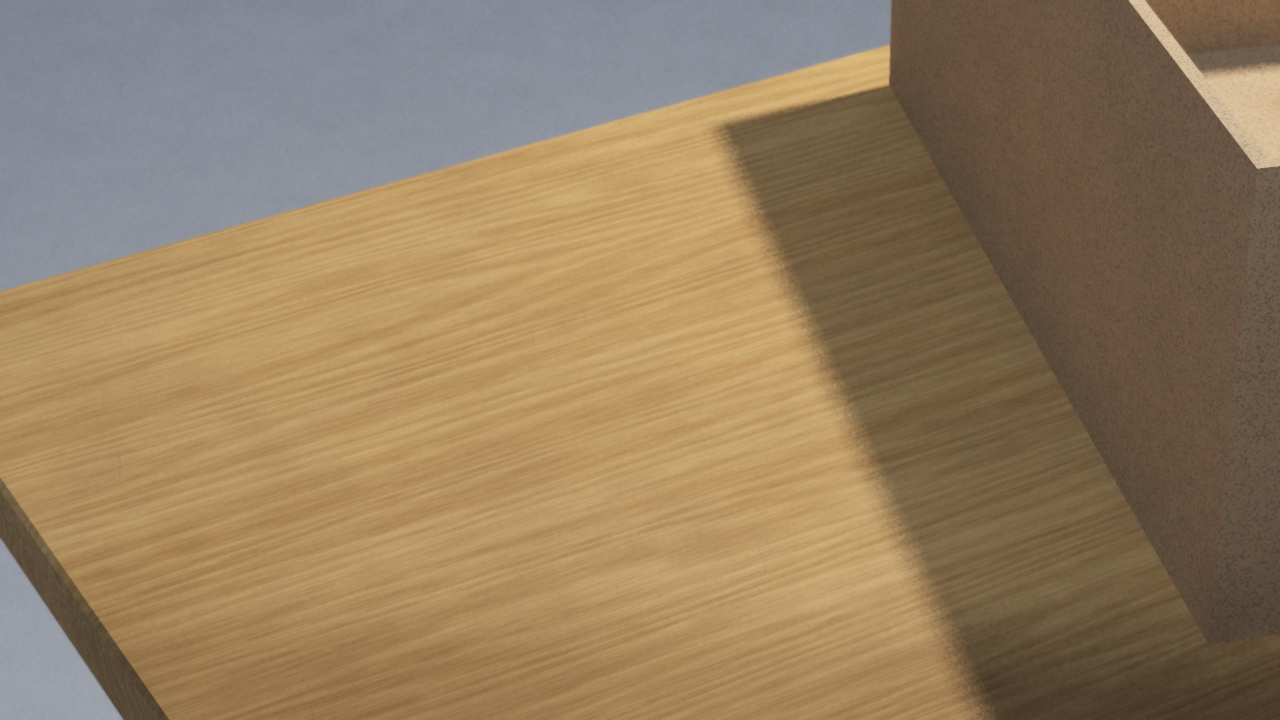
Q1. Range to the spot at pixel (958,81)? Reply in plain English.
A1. Approximately 1169 millimetres.

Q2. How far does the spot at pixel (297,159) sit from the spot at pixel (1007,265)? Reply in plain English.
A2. 1557 millimetres or so.

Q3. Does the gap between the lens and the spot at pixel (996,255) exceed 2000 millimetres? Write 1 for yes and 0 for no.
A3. 0

